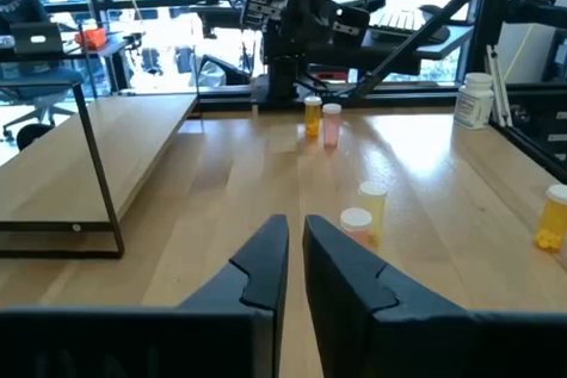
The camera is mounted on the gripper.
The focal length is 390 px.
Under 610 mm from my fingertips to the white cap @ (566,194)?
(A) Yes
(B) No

A

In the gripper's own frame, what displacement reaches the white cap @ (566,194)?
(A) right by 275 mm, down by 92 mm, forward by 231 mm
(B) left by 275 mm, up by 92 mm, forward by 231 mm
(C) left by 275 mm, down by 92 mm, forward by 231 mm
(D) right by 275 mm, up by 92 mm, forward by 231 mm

A

